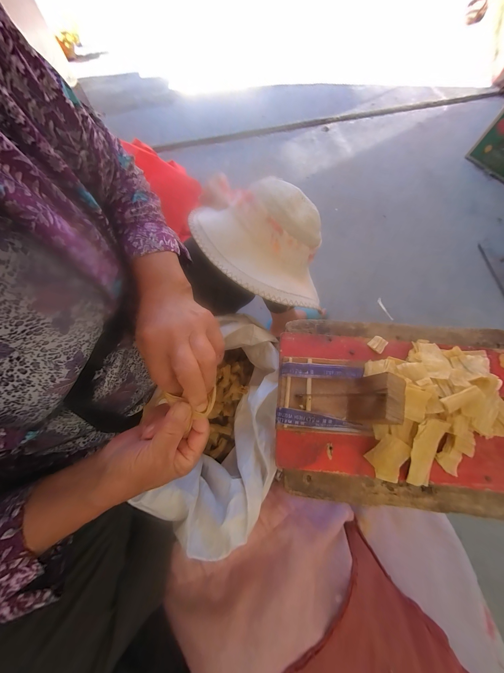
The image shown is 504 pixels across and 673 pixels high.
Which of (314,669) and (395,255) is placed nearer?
(314,669)

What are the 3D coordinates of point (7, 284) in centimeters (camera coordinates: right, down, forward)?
(-19.4, -4.1, 17.3)

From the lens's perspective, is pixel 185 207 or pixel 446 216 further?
pixel 446 216

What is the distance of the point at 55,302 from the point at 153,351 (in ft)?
0.332

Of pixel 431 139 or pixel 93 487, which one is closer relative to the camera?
pixel 93 487

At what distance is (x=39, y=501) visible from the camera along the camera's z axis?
0.203 m

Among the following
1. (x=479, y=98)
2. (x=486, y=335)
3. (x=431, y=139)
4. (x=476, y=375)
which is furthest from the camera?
(x=479, y=98)

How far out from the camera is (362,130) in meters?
1.263

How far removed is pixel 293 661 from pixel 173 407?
0.463 metres

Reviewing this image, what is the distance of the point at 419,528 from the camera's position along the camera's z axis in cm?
57.0

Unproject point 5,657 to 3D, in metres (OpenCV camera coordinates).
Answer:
(-0.242, 0.316, 0.214)

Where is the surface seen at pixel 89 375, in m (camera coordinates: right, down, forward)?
(-0.200, 0.048, 0.268)

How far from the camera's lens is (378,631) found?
385 millimetres

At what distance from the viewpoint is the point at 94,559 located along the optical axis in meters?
0.283

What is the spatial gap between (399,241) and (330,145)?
721 mm

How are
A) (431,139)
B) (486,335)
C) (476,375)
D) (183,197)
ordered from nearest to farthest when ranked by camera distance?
(476,375) < (486,335) < (183,197) < (431,139)

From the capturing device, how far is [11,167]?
0.506 feet

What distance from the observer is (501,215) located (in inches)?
38.04

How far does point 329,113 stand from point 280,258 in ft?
5.452

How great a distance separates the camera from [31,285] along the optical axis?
18.7 centimetres

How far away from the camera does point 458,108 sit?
1.263 m

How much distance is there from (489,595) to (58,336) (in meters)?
1.003

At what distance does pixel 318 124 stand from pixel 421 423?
1680 millimetres
